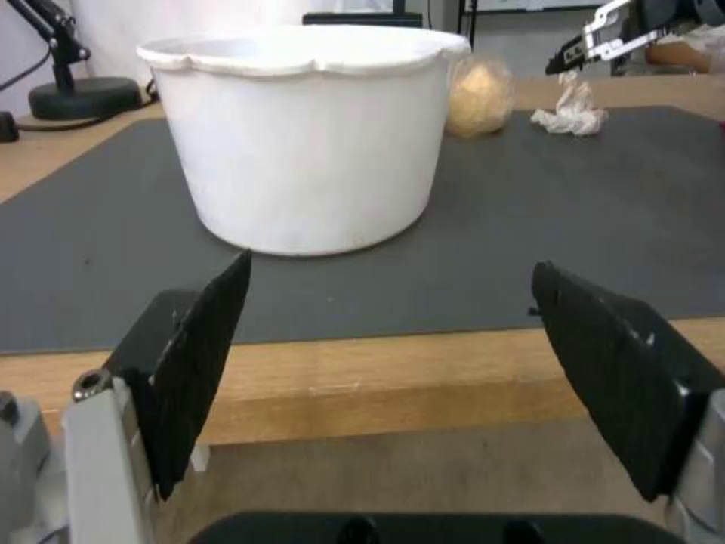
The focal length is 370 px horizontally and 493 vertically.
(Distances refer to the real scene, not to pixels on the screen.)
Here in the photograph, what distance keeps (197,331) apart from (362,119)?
133mm

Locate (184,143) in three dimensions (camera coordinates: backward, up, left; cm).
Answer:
(-22.6, 6.1, 10.8)

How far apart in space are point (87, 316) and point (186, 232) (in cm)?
8.0

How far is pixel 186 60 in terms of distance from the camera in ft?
0.597

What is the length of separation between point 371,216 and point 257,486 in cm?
93.7

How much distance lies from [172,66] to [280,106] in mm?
59

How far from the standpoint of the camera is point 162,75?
0.670ft

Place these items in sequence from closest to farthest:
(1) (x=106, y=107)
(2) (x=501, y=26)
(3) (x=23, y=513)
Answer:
(3) (x=23, y=513)
(1) (x=106, y=107)
(2) (x=501, y=26)

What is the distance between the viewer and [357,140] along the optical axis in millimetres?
201

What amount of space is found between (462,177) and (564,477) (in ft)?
3.089

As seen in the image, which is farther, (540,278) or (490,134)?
(490,134)

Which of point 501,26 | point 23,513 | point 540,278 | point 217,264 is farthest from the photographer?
point 501,26

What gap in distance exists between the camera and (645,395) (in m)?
0.080

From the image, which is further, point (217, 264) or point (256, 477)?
point (256, 477)

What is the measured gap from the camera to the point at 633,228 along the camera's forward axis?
26.5 cm

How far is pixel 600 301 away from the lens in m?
0.094

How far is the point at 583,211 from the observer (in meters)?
0.285

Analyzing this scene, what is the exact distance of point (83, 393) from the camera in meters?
0.072

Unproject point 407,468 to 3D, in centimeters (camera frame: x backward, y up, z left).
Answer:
(-102.8, -40.3, -13.1)

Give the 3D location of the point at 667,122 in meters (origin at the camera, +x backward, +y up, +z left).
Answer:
(-0.481, 0.152, -0.405)

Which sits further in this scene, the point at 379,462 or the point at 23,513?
the point at 379,462

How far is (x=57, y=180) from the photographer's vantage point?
340 mm

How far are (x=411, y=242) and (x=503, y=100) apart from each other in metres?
0.256
